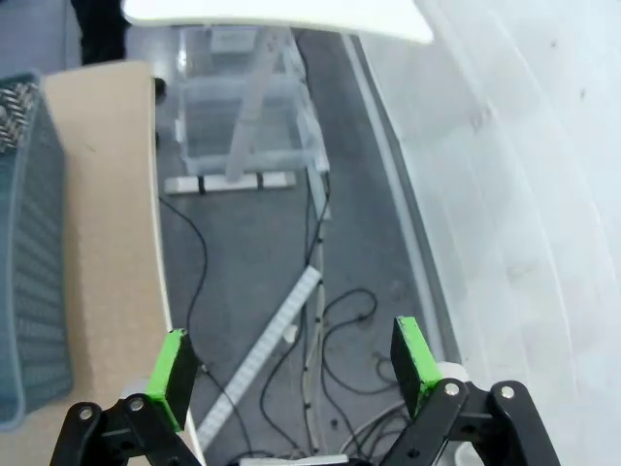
Which lies at a shorter distance from the camera: the spot at pixel (334, 247) or the spot at pixel (489, 186)?
The spot at pixel (489, 186)
Looking at this photo, what's the depth of the spot at pixel (576, 122) in cm? Say it as you would aloud.
Seventy-two centimetres
Estimate the camera's range to the spot at pixel (433, 95). [cm] Say it as you would aloud.
One hundred twenty-seven centimetres
What distance is the spot at pixel (228, 84) from the camera at in cm? Say it as you would aloud.
One hundred twenty-nine centimetres
The spot at pixel (408, 154) or the spot at pixel (233, 324): which one is nearer the camera?
The spot at pixel (233, 324)
Distance from the spot at pixel (489, 186) to the spot at pixel (228, 84) in cm? Say it as you would aloud.
One hundred five centimetres
The spot at pixel (233, 324) is how far from the spot at pixel (408, 154) in cm? Say it as you would aloud.
One hundred two centimetres
Estimate the true distance between the spot at pixel (576, 122) and the spot at pixel (433, 95). [cm] Say it as you would aloud.
Sixty-five centimetres
